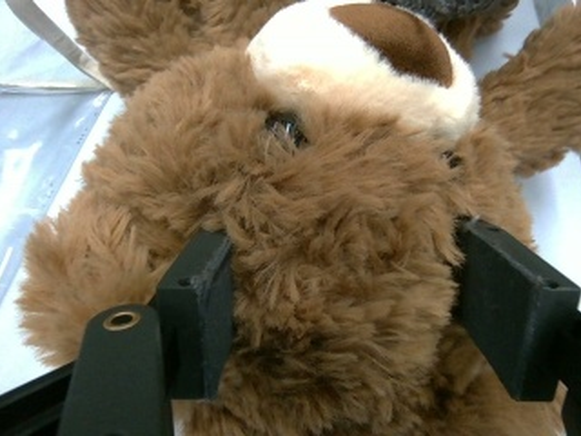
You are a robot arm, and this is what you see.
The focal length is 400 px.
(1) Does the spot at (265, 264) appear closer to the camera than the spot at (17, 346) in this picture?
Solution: Yep.
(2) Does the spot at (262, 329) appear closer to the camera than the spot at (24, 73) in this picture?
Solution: Yep.
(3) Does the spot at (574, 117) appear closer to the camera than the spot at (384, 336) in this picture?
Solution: Nope.
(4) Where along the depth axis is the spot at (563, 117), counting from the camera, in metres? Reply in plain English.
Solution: The camera is 0.148 metres from the spot at (563, 117).
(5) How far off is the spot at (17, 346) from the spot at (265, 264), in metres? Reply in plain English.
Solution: Roughly 0.163 metres in a straight line.
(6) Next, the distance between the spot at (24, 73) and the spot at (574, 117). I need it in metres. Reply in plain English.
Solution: Around 0.347 metres.
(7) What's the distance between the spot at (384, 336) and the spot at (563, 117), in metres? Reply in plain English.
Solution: Just about 0.128 metres.
